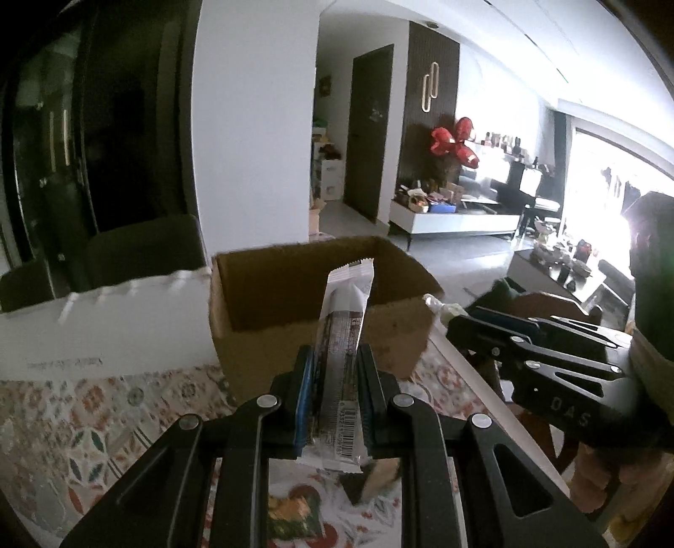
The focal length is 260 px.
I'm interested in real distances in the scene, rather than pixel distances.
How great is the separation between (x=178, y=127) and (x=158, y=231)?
0.73m

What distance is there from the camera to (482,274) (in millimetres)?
2102

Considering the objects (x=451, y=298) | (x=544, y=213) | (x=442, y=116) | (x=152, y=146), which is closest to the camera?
(x=152, y=146)

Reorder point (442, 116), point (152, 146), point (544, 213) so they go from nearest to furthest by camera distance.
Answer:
1. point (152, 146)
2. point (442, 116)
3. point (544, 213)

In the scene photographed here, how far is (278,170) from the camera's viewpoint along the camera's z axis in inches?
46.97

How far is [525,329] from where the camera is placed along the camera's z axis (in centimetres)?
13.3

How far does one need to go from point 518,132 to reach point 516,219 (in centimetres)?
126.5

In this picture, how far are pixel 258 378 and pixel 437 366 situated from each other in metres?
0.27

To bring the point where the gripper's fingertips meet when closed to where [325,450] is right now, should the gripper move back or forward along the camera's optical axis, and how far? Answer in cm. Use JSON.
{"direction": "back", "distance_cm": 3.2}

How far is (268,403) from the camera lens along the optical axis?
80 millimetres

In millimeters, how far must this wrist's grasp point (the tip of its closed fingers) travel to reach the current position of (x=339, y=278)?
42

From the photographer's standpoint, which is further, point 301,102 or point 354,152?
point 354,152

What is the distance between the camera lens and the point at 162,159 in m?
1.03

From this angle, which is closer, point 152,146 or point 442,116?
point 152,146

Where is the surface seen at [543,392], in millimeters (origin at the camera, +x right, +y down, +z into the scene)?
(82, 41, 70)

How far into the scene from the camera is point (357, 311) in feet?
0.43

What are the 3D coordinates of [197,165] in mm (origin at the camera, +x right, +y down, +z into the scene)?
(-644, -575, 1006)

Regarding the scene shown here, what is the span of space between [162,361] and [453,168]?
272.2 centimetres

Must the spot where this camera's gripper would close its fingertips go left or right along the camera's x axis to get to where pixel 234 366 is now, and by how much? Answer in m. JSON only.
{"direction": "left", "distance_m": 0.087}

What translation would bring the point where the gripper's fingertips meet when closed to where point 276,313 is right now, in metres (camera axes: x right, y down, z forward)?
(-0.083, 0.005, 0.239)

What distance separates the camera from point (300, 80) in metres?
0.95

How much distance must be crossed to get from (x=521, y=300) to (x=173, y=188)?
1.50 m

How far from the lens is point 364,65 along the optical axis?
223.4cm

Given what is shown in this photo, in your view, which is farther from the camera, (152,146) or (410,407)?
(152,146)

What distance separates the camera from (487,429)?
0.06 metres

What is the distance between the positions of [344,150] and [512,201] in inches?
94.84

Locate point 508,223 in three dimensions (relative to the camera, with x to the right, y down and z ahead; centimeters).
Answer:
(222.6, -81.1, 270.1)
